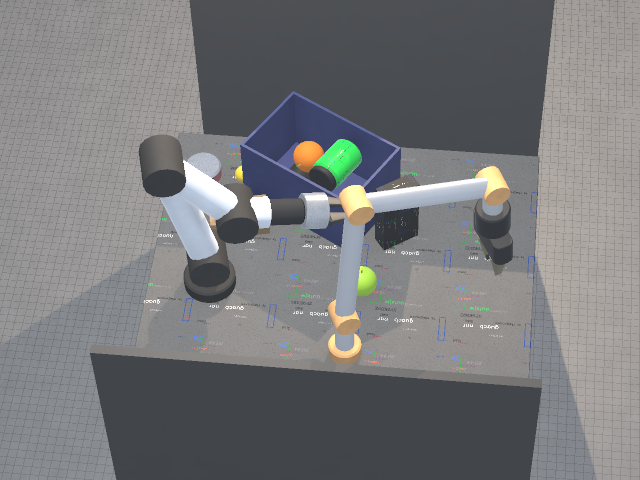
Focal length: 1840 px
[request] Next: overall length of the jar @ (336,164). I need it in feet. Tell me briefly.
[reply] About 0.4 ft.
[request] What distance separates the jar @ (336,164) from the camera (feet)? Tell me briefly.
[reply] About 13.5 ft.
[request] In this image, is the jar @ (336,164) narrower than 0.5 ft? Yes or no?
[reply] Yes
[request] If you stretched a string from the jar @ (336,164) straight to the box @ (396,221), how long would it be (feet)? Tell me briefly.
[reply] Roughly 0.6 ft.
